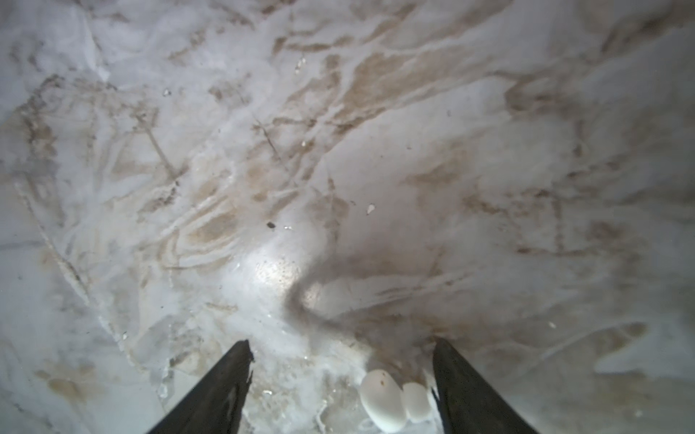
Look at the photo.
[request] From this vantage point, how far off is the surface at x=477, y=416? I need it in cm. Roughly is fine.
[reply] About 6 cm
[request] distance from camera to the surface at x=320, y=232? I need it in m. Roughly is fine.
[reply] About 0.10 m
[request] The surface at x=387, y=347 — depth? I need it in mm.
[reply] About 103 mm
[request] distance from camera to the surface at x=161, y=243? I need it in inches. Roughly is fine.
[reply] About 5 in
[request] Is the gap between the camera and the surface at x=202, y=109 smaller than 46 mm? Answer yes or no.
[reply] No
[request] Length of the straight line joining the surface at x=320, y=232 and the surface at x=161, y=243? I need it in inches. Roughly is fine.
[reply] About 3 in
